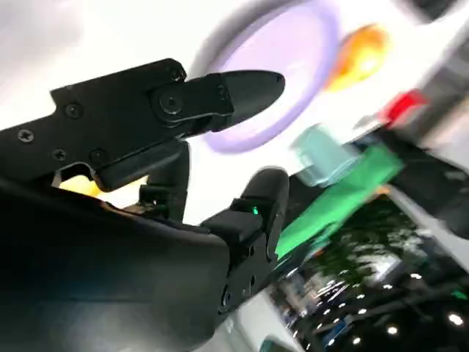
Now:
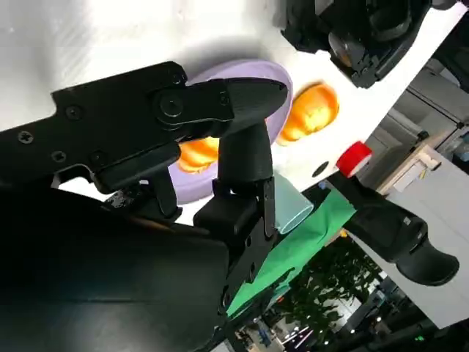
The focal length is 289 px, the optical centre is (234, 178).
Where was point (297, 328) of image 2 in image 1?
[332, 281]
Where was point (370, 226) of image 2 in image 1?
[413, 182]
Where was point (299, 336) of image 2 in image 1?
[334, 289]
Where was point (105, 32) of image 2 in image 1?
out of view
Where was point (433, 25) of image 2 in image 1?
out of view
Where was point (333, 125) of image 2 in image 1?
[380, 72]
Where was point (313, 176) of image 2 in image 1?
[355, 128]
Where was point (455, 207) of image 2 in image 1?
out of view
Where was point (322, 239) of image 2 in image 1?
[364, 194]
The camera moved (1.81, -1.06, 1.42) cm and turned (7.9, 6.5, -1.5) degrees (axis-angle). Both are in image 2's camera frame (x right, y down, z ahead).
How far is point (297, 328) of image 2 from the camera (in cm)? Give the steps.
Match in image 1: (332, 281)
Lens distortion: small
With the camera's turn undone = (332, 281) rotated by (-7.9, -6.5, 1.5) degrees = (298, 327)
Shift in x = 298 - 297 = 1 px, too small to triangulate
Depth: about 371.1 cm
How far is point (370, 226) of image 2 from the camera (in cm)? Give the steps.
Match in image 1: (413, 182)
Lens distortion: small
With the camera's turn undone = (413, 182) rotated by (-7.9, -6.5, 1.5) degrees = (372, 225)
Shift in x = 372 - 370 = 2 px, too small to triangulate
Depth: about 136.6 cm
